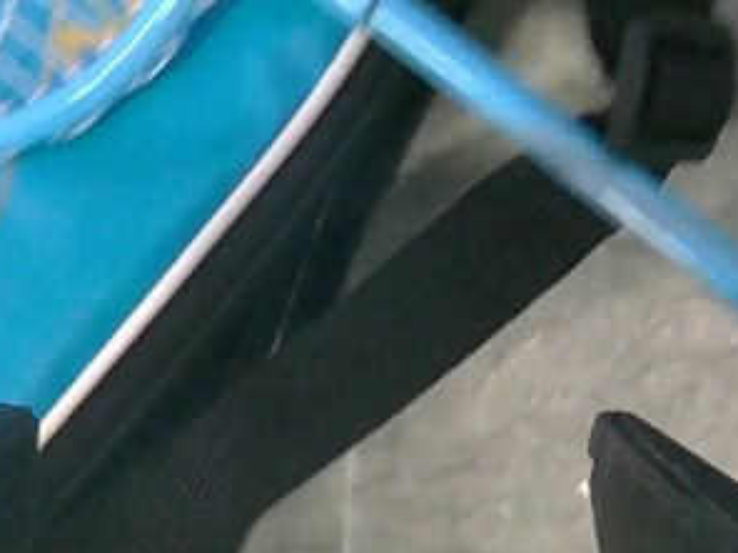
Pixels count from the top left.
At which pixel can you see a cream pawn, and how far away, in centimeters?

not in frame

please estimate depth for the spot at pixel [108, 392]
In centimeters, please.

18.5

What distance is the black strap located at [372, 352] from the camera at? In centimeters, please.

16.9

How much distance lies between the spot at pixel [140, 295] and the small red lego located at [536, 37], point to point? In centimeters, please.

no small red lego in this image

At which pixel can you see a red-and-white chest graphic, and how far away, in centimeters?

not in the image

